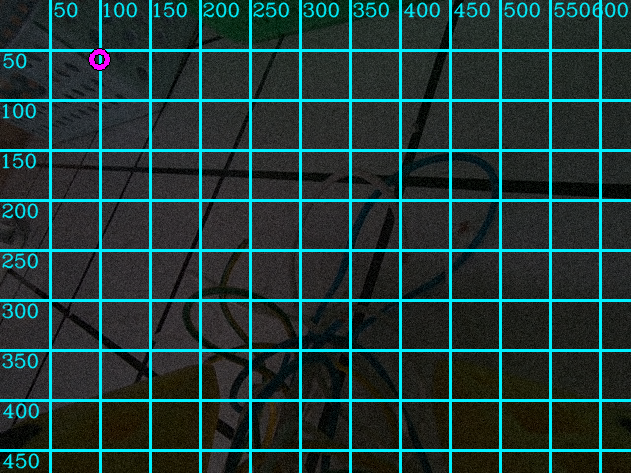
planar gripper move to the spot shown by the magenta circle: 13.0 centimetres to the left, 6.6 centimetres up
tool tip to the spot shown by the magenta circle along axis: 18.2 centimetres
